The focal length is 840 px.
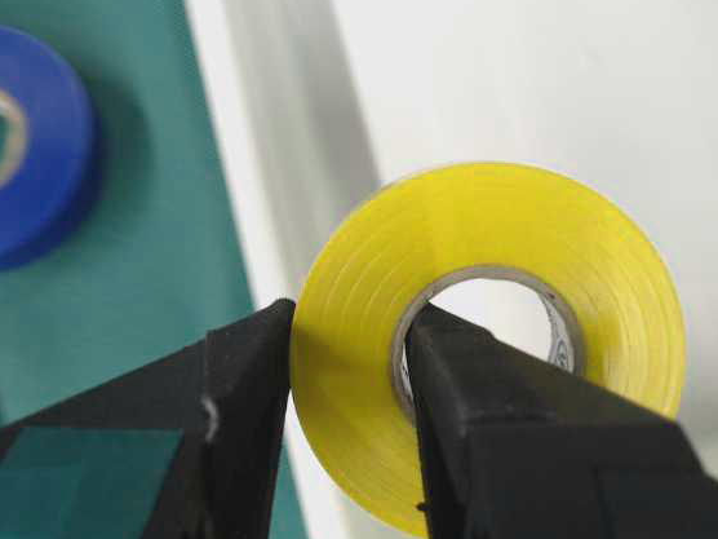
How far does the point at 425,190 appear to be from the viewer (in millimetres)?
135

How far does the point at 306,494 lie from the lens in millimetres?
198

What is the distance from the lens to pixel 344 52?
0.876ft

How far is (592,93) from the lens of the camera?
26.0 cm

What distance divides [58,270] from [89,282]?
0.035 ft

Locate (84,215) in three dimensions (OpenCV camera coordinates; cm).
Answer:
(-8.4, -1.7, 25.9)

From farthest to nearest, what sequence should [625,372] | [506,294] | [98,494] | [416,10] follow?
[416,10]
[506,294]
[625,372]
[98,494]

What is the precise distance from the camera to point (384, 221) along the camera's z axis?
136mm

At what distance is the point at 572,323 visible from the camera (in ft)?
0.445

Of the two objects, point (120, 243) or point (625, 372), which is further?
point (120, 243)

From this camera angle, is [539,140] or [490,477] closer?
[490,477]

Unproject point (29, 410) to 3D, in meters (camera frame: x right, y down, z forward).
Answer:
(-0.098, 0.042, 0.250)

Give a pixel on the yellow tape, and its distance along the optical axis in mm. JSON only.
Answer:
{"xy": [513, 220], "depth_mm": 134}

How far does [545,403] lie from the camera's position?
9.5 cm

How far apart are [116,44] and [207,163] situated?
51 mm

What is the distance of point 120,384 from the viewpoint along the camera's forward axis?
0.104m

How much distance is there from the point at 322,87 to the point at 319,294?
142 millimetres
